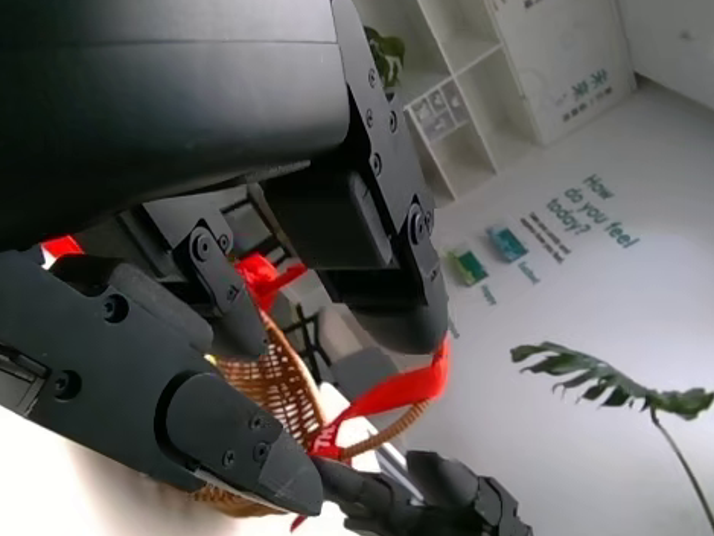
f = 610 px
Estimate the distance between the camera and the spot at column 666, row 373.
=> 2.77 m or so.
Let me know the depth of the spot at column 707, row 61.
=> The camera is 3.36 m from the spot at column 707, row 61.
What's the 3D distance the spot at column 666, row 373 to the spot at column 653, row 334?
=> Roughly 0.22 m in a straight line.
